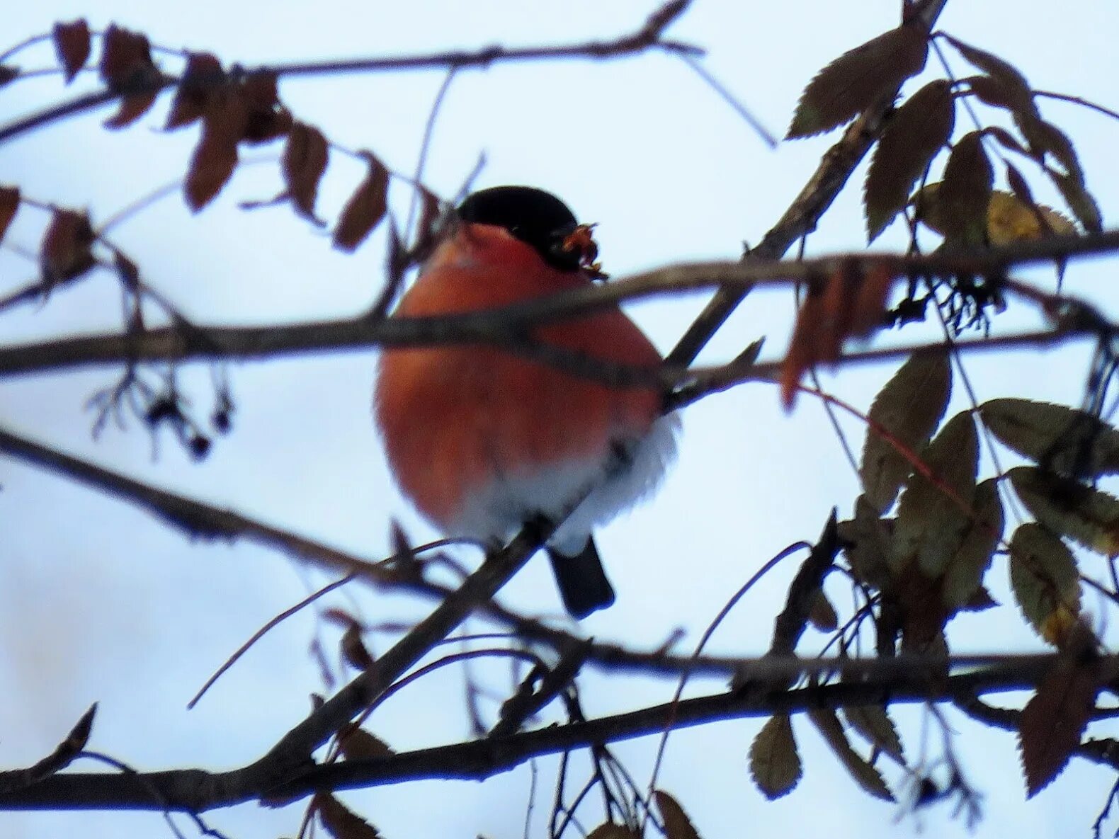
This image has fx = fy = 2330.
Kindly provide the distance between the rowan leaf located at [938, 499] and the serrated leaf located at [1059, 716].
7.8cm
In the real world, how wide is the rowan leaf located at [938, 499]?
2.1cm
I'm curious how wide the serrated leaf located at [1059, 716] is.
1.8cm
